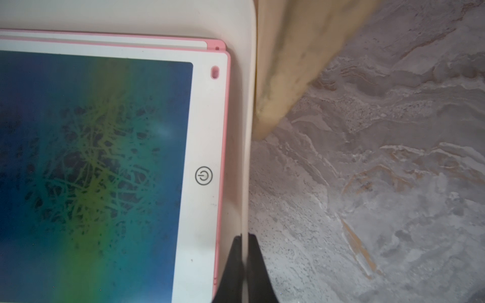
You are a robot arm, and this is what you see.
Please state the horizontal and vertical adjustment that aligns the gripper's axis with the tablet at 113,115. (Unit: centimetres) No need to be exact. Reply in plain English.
The gripper should go 9 cm to the left and 5 cm up.
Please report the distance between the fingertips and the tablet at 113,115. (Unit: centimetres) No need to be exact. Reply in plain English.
That's about 12 cm.
